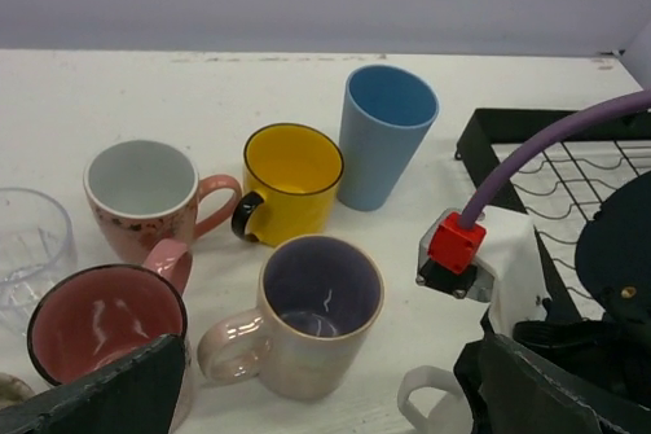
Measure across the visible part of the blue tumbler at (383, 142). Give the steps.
True size ≈ 7.4 cm
Opposite edges: (341, 117), (410, 158)
Size in pixels = √((410 - 341)² + (158 - 117)²) = 80 px
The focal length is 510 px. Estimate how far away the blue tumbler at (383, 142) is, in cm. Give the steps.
Distance from the camera = focal length · true size / size in pixels = 510 · 7.4 / 80 = 47.2 cm
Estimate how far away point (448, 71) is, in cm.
72.0
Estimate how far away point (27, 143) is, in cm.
48.9
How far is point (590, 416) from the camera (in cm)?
8.2
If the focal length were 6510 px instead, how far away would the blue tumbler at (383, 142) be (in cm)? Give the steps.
Distance from the camera = focal length · true size / size in pixels = 6510 · 7.4 / 80 = 602.2 cm
